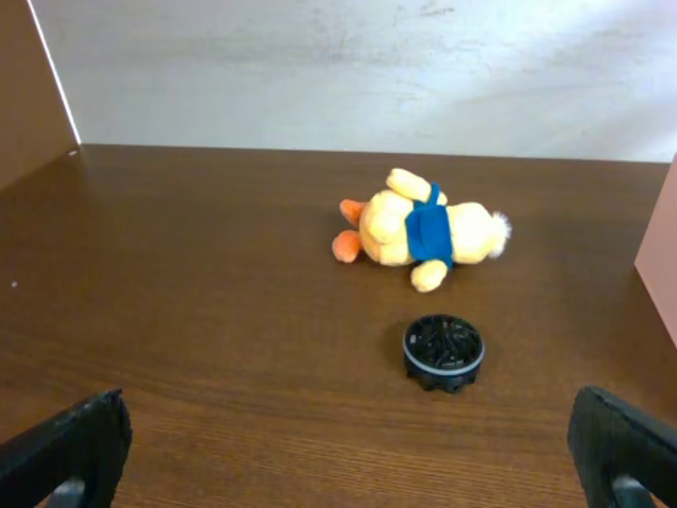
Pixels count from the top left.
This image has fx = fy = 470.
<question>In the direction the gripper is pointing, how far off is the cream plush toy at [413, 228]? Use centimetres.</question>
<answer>Looks like 27.7cm.</answer>
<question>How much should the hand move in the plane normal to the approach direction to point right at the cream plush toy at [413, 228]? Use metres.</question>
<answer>The gripper should go 0.049m to the right and 0.079m down.</answer>
